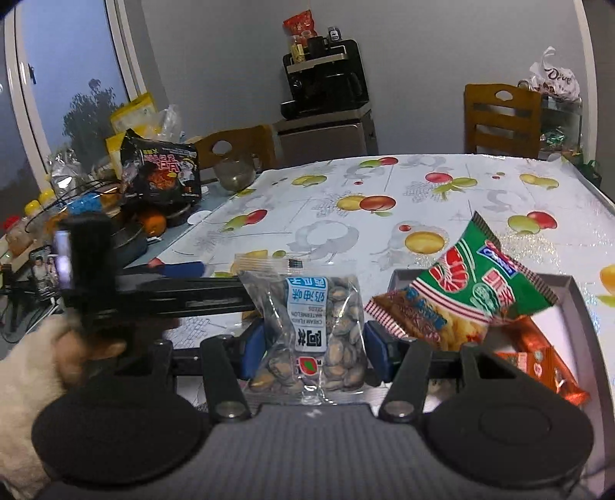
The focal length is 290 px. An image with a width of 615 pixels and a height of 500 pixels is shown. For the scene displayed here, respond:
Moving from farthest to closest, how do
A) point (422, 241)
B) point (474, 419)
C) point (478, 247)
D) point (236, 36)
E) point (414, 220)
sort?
point (236, 36), point (414, 220), point (422, 241), point (478, 247), point (474, 419)

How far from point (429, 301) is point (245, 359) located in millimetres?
139

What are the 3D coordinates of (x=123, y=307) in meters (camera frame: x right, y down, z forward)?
(-0.129, 0.033, 0.161)

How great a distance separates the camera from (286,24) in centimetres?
116.5

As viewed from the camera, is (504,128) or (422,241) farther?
(504,128)

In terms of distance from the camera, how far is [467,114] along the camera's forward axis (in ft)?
3.80

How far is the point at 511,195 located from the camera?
40.0cm

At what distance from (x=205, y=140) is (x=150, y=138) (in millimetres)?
203

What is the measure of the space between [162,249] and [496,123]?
1.45m

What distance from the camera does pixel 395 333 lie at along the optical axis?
0.678 ft

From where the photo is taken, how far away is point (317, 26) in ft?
3.74

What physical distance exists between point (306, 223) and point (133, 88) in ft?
3.98

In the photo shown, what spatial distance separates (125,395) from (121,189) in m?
0.68

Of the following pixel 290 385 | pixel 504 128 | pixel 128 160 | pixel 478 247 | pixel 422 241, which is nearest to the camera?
pixel 290 385

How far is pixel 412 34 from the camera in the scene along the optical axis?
101.8cm

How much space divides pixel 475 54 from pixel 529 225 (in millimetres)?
1225

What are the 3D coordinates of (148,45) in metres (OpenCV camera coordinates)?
(-0.733, -0.939, 0.840)

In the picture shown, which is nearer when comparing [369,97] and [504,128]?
[504,128]

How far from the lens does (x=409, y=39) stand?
1.04m

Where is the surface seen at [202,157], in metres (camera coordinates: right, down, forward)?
(-0.388, -0.348, 0.895)

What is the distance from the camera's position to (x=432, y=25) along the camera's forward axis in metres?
0.95

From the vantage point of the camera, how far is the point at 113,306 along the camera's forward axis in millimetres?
155

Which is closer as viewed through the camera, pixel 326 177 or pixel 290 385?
pixel 290 385
